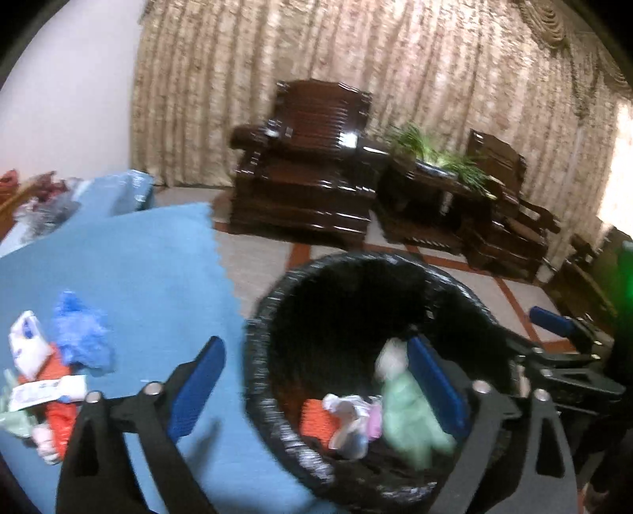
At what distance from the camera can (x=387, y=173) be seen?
1604mm

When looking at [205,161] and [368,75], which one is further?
[205,161]

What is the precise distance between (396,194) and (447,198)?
74.7cm

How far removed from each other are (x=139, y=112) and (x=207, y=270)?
93.70 inches

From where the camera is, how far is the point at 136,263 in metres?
0.31

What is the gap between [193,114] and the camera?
1.55 m

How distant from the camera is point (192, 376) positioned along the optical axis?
0.273 ft

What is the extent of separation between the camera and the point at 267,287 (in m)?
1.02

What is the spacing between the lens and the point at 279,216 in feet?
4.12

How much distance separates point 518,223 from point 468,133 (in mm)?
849

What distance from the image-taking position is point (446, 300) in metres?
0.33

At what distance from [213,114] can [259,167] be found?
3.218 ft

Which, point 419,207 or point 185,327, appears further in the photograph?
point 419,207

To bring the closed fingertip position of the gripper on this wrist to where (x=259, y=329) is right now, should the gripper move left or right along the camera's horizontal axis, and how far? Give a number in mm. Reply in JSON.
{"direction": "left", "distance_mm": 56}

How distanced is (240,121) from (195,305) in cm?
191.4

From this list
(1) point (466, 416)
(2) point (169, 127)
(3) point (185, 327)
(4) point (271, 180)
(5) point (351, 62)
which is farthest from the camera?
(2) point (169, 127)

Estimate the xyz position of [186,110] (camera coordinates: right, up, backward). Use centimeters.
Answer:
(-110.3, 135.0, -152.5)

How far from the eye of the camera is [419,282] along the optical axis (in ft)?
1.14

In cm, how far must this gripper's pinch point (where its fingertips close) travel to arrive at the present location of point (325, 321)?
24.0

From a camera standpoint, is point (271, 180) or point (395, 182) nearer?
point (271, 180)

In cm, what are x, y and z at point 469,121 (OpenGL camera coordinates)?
(126.9, 122.0, -142.7)

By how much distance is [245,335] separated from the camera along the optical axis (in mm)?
222

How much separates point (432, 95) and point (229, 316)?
203.1 cm

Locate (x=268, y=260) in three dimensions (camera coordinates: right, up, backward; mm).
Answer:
(-234, 41, -1183)

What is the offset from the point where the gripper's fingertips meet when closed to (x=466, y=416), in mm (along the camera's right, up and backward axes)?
(54, -18, 69)

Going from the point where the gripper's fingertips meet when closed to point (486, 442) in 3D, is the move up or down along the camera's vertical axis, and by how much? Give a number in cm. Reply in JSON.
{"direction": "down", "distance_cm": 1.7}

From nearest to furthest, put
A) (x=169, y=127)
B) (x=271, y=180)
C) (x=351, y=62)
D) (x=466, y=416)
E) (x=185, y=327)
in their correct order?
(x=466, y=416)
(x=185, y=327)
(x=271, y=180)
(x=351, y=62)
(x=169, y=127)
